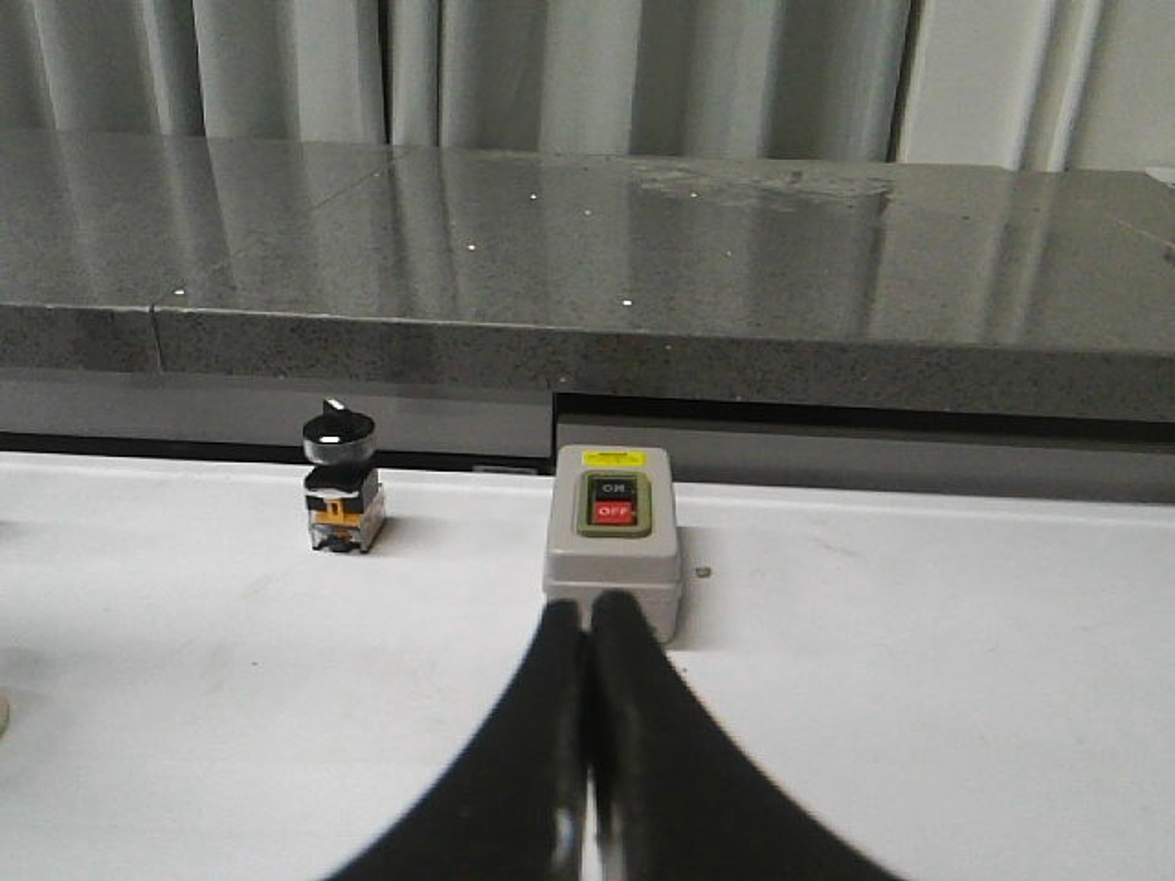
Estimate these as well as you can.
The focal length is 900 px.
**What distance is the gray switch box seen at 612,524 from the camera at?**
400 mm

